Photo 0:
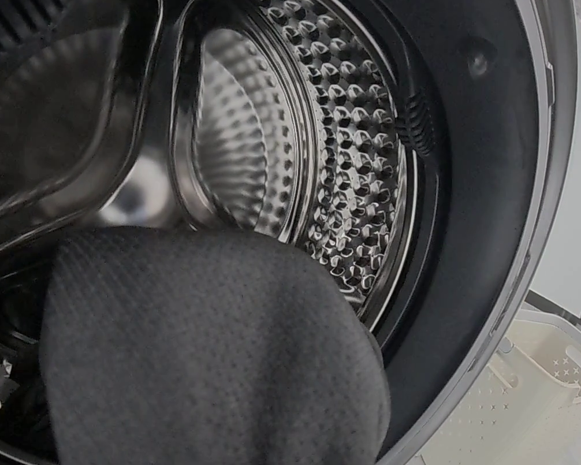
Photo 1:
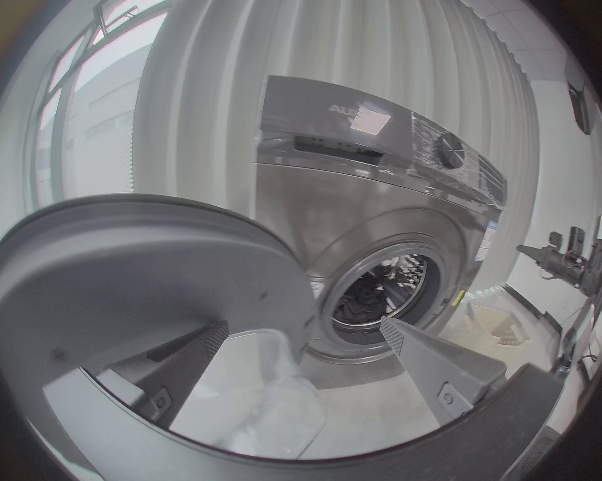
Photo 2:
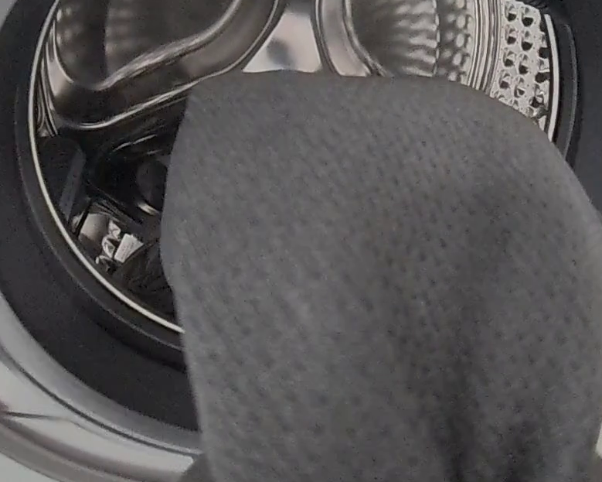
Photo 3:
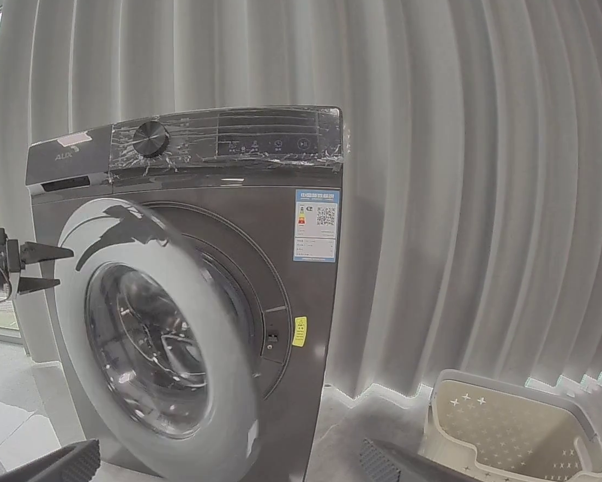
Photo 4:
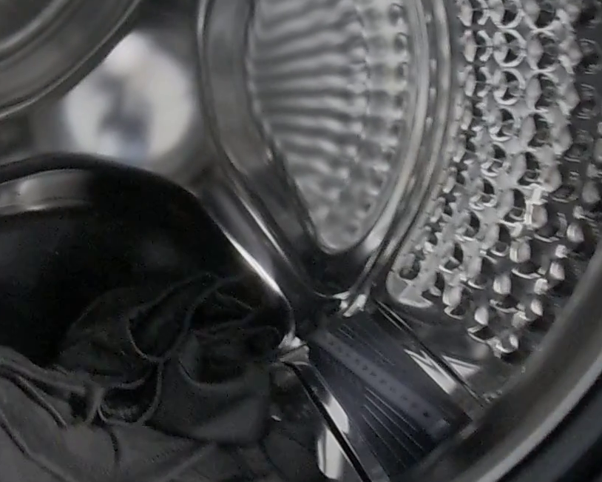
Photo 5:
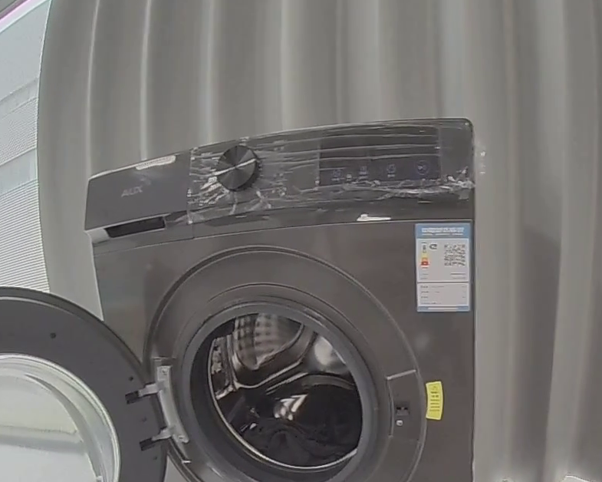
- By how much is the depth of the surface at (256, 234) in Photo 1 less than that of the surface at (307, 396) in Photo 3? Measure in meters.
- 0.380 metres
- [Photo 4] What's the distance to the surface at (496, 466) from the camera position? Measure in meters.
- about 0.133 metres
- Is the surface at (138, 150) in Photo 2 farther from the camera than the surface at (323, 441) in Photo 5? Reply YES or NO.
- NO
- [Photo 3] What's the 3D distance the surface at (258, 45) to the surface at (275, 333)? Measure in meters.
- about 0.840 metres
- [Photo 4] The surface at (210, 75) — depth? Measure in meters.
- about 0.223 metres
